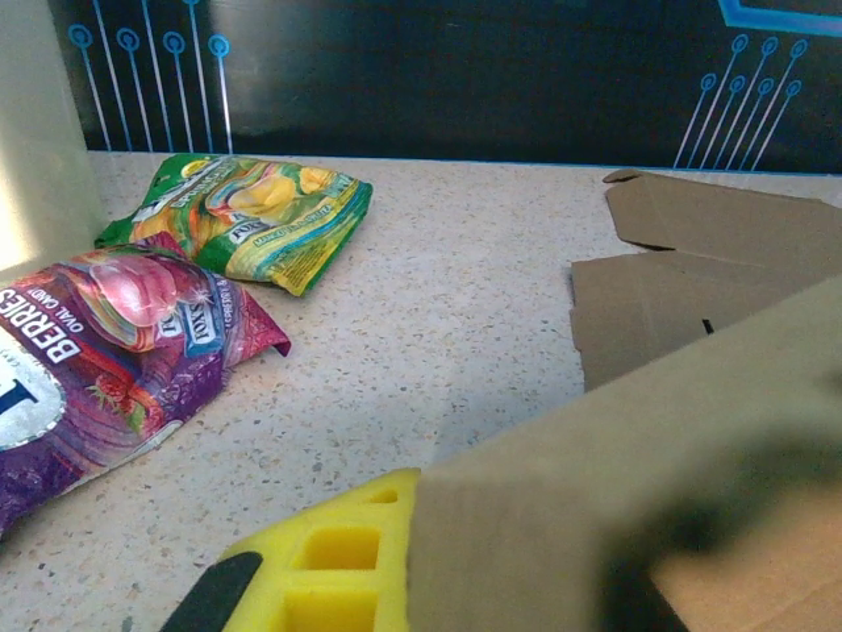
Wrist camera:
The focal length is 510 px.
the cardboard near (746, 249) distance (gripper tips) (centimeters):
42
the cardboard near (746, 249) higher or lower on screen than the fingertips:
higher
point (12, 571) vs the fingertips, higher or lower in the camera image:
lower
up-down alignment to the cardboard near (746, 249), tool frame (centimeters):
7 down
